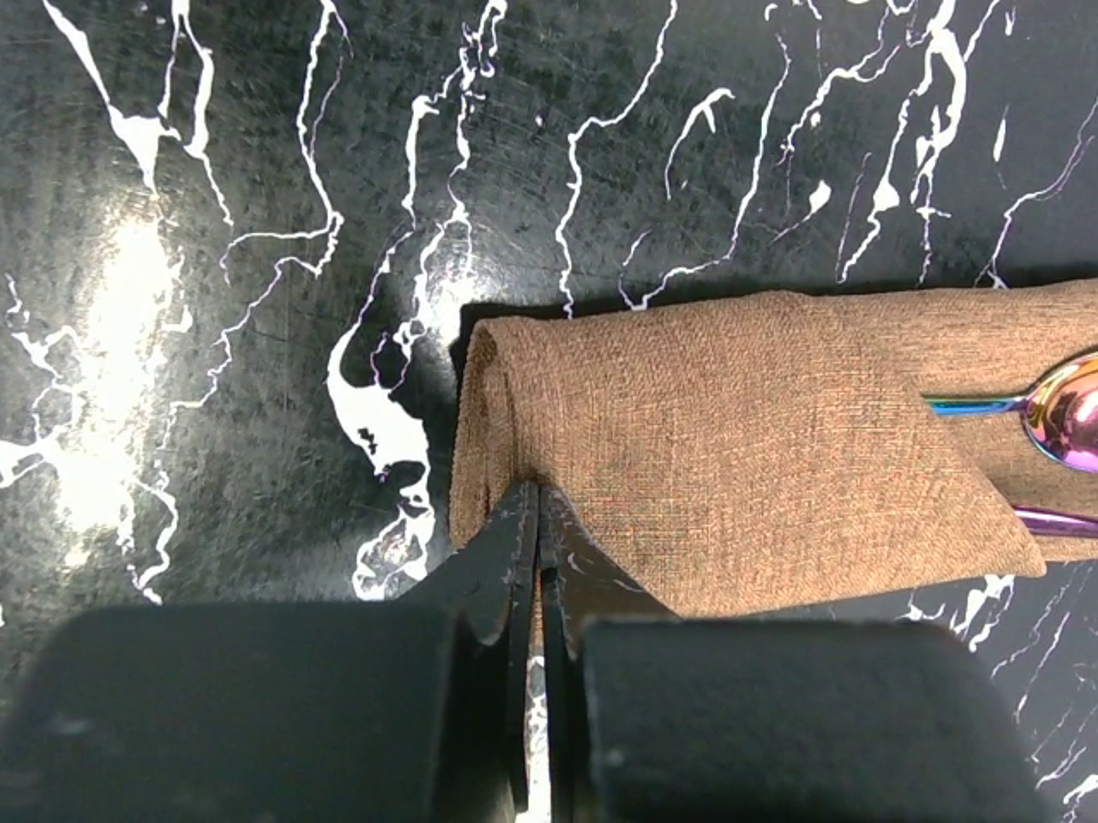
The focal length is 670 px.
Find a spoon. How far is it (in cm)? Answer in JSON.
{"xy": [1057, 410], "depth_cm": 18.9}
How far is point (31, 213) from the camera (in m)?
0.118
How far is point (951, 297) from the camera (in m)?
0.172
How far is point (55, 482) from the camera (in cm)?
13.1
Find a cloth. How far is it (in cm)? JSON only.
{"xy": [748, 450], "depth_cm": 15.3}
